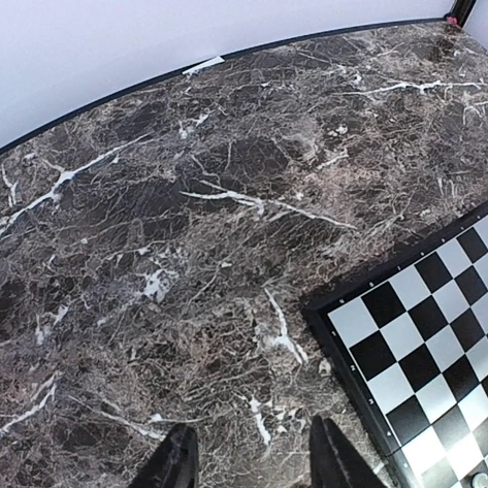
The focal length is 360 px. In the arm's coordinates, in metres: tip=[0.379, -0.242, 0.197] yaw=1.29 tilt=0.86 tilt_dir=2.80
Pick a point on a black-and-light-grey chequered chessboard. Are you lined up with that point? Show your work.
Black-and-light-grey chequered chessboard: at (455, 343)
Where the gripper would land, going straight down: (237, 417)
Error right in the image ~ 0.192 m
Error up in the image ~ 0.047 m
Image right, in the arm's axes = (cos(yaw), sin(yaw)) = (cos(1.29), sin(1.29)) = (0.277, 0.961)
Image up, in the arm's axes = (-sin(yaw), cos(yaw)) = (-0.961, 0.277)
Move = error right * image right + error up * image up = 0.192 * (0.277, 0.961) + 0.047 * (-0.961, 0.277) = (0.008, 0.198) m
New position = tip + move = (0.379, -0.242) + (0.008, 0.198) = (0.387, -0.044) m
Length of the move = sqrt(0.008**2 + 0.198**2) = 0.198 m
Lined up (within 0.02 m)? 0.198 >= 0.02, so no
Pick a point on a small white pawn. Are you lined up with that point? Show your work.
Small white pawn: at (480, 479)
Where the gripper would land, going straight down: (237, 417)
Error right in the image ~ 0.207 m
Error up in the image ~ -0.081 m
Image right, in the arm's axes = (cos(yaw), sin(yaw)) = (cos(1.29), sin(1.29)) = (0.277, 0.961)
Image up, in the arm's axes = (-sin(yaw), cos(yaw)) = (-0.961, 0.277)
Move = error right * image right + error up * image up = 0.207 * (0.277, 0.961) + (-0.081) * (-0.961, 0.277) = (0.135, 0.176) m
New position = tip + move = (0.379, -0.242) + (0.135, 0.176) = (0.514, -0.066) m
Length of the move = sqrt(0.135**2 + 0.176**2) = 0.222 m
Lined up (within 0.02 m)? 0.222 >= 0.02, so no
